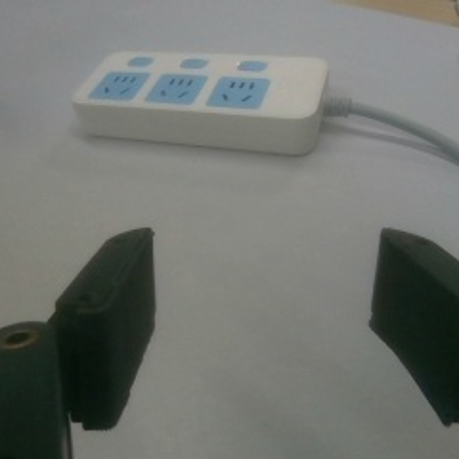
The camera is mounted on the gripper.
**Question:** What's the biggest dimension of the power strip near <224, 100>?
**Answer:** About 6.5 inches

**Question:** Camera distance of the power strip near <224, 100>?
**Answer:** About 10.1 inches

